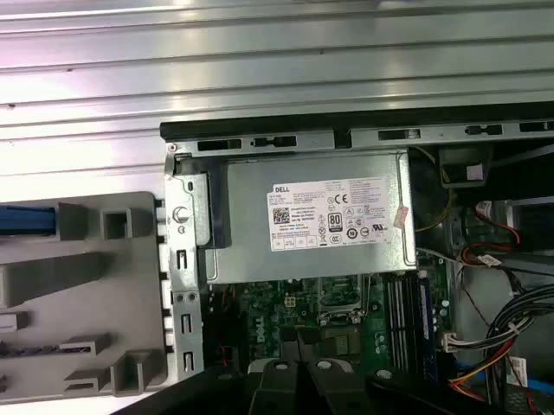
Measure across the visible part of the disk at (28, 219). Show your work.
Physical span: about 2.4 cm
Opposite edges: (28, 207), (28, 234)
Apparent span = 234 - 207 = 27 px
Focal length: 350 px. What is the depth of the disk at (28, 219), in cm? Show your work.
Depth = focal length * physical span / apparent span = 350 * 2.4 / 27 = 31.1 cm
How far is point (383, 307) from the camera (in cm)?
35.9
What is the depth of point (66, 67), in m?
0.382
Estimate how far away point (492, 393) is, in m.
0.307
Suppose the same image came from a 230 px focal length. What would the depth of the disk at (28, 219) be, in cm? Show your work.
Depth = focal length * physical span / apparent span = 230 * 2.4 / 27 = 20.4 cm
